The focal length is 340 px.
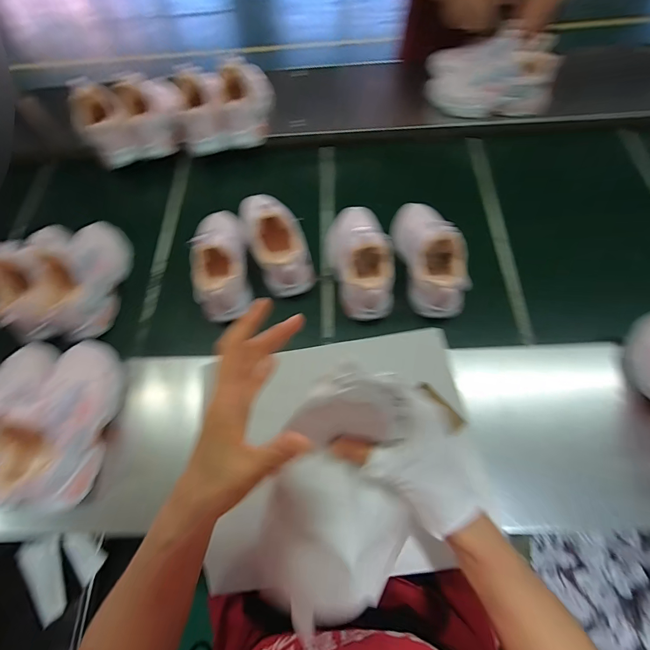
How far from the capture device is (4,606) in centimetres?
71.0

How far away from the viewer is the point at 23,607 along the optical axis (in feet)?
2.358

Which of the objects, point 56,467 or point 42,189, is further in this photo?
point 42,189

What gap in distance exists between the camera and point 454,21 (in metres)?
0.673

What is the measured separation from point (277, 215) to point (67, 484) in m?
0.466

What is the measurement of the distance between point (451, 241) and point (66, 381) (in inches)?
22.25

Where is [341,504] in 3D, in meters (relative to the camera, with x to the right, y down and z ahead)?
(0.012, 0.134, 0.257)

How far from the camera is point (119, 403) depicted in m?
0.507

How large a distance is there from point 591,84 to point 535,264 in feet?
1.884

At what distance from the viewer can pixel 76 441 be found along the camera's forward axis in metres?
0.436

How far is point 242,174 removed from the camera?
35.99 inches

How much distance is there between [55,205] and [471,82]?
0.882 metres

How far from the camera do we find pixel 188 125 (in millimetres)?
691

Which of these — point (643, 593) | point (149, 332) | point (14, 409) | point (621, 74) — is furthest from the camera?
point (621, 74)

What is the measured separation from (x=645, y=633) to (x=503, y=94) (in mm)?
1042

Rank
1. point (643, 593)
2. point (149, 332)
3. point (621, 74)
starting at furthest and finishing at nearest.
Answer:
point (621, 74) > point (643, 593) > point (149, 332)

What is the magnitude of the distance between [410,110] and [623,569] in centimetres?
114.3

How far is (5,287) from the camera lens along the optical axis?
21.79 inches

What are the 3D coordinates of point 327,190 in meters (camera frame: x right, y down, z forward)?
(0.005, -0.269, 0.684)

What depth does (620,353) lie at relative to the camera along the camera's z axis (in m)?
0.501

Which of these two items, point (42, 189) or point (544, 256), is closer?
point (42, 189)

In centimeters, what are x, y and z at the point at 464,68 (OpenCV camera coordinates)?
(28.4, -52.3, 69.9)

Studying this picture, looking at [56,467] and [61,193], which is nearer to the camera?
[56,467]
